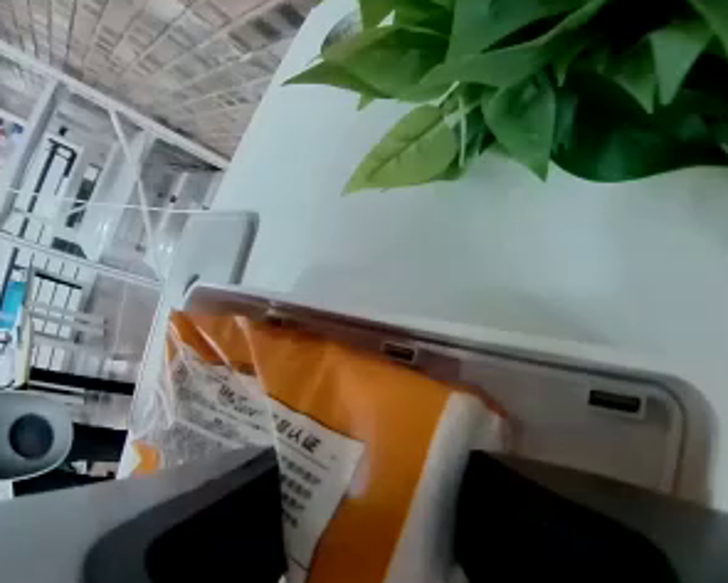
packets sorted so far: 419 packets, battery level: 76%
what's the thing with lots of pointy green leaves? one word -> plant
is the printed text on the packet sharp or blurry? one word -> blurry
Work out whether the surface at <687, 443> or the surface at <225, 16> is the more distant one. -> the surface at <225, 16>
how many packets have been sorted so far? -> 419 packets have been sorted so far.
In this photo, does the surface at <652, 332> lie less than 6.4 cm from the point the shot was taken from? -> no
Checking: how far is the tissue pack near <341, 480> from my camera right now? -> around 8 cm
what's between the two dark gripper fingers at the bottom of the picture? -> it's an orange and white plastic packet with some printed text on it.
